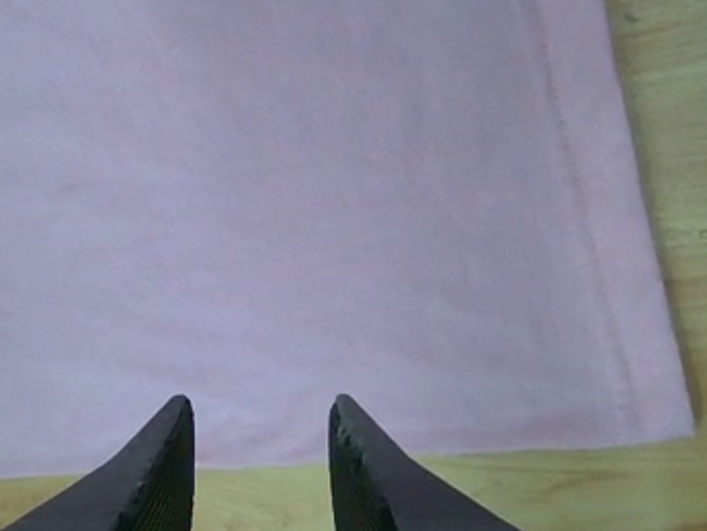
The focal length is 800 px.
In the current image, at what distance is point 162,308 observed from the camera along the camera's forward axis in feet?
0.971

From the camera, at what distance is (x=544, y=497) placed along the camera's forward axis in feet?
0.959

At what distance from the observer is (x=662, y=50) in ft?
0.727

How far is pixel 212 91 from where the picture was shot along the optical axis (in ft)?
0.834

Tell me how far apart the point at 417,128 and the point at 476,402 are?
0.327ft

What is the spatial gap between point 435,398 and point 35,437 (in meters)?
0.184

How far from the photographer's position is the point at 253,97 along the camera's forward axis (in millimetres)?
252

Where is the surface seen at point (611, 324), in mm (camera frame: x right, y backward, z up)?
(80, -257, -19)

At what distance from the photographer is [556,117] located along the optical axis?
0.235 metres

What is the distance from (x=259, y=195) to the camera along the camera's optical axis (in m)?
0.267

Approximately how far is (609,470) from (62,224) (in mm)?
216

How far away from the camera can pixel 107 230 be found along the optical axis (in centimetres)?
28.6

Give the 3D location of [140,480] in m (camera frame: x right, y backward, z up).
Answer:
(-0.027, -0.097, -0.027)

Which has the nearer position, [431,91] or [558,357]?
[431,91]

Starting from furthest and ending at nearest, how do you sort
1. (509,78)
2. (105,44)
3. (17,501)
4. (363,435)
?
(17,501)
(105,44)
(509,78)
(363,435)

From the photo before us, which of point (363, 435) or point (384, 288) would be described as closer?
point (363, 435)

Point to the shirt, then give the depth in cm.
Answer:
(236, 187), 26.7 cm

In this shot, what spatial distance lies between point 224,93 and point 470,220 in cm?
8.7
